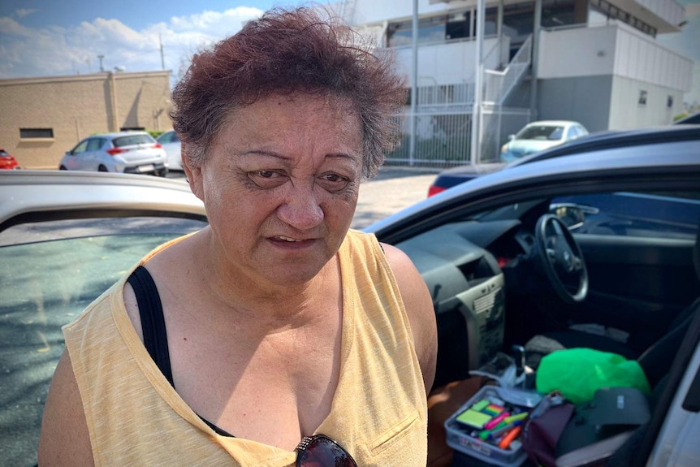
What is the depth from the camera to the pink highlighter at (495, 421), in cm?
250.3
